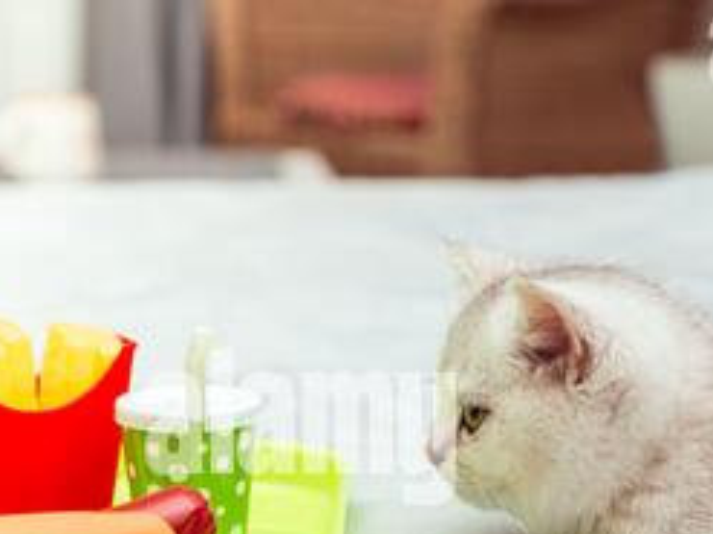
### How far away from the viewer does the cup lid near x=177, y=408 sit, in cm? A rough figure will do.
It's roughly 99 cm from the lens.

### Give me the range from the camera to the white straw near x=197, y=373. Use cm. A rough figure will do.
Around 99 cm.

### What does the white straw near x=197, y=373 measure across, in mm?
I'd put it at 6 mm.

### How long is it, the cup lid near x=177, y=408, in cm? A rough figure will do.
I'd guess 5 cm.

